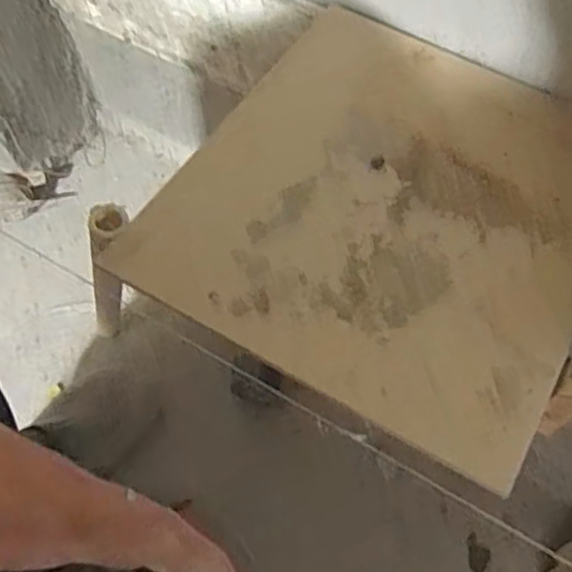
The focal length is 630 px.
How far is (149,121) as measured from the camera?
0.986 metres

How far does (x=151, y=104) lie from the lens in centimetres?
96.7

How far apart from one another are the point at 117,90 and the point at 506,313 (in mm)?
745

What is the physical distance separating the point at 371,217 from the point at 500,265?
0.095m

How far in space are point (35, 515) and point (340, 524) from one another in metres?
0.544

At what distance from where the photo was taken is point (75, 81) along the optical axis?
94.5cm

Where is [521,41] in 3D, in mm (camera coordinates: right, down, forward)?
(181, -190, 456)

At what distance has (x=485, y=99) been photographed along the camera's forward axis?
48.0cm

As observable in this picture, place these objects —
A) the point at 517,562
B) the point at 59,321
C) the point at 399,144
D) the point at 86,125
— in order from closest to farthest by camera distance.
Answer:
the point at 399,144 < the point at 517,562 < the point at 59,321 < the point at 86,125

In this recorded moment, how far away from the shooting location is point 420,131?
0.470 m

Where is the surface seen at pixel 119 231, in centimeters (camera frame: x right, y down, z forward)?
(-10.8, -3.8, 45.1)

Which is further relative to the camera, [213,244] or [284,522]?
[284,522]

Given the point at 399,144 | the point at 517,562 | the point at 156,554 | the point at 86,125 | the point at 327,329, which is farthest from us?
the point at 86,125

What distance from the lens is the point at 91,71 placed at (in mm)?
937

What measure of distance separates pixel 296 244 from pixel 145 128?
0.630 meters

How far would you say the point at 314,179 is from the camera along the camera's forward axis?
457 mm

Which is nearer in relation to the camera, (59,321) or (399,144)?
(399,144)

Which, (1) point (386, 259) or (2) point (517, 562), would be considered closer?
(1) point (386, 259)

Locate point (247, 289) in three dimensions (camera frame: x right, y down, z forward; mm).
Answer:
(-22, 1, 423)

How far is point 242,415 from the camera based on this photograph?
2.484 feet

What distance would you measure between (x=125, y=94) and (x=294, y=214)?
613 millimetres

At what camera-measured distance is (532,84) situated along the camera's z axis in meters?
0.475

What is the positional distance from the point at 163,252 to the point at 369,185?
147 mm
